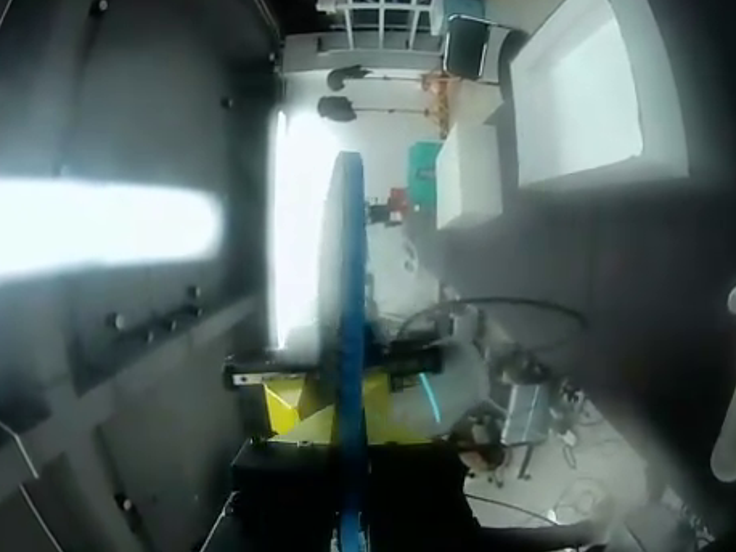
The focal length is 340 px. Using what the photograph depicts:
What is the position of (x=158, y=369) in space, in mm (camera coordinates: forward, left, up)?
(2744, 2024, -907)

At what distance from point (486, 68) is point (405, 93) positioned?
10.492 feet

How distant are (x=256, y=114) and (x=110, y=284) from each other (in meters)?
3.224

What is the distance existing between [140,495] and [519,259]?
140.95 inches

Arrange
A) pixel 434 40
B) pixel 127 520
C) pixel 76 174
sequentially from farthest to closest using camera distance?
pixel 434 40
pixel 127 520
pixel 76 174

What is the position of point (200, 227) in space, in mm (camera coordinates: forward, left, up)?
(3628, 1973, 587)

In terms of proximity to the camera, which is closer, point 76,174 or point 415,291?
point 76,174

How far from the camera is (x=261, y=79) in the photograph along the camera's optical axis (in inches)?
165.43

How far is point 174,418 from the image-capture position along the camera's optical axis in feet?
9.829

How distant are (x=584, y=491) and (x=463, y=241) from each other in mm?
1480

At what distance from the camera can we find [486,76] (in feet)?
4.509

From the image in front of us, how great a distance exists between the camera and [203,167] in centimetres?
349.2

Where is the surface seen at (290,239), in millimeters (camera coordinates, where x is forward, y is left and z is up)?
(4461, 1045, 488)

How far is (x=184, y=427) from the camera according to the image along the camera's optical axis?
10.373 ft

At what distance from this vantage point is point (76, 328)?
5.837 ft

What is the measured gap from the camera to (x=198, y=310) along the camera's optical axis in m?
3.713

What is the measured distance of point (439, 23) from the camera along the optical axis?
2.750m

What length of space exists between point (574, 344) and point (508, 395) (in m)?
1.426

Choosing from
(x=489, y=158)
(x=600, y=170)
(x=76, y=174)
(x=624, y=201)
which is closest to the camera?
(x=600, y=170)

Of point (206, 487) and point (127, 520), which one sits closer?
point (127, 520)

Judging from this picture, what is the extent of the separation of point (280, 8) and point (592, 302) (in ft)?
17.650

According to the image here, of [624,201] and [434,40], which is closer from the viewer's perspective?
[624,201]

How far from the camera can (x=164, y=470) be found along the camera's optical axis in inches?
104.75
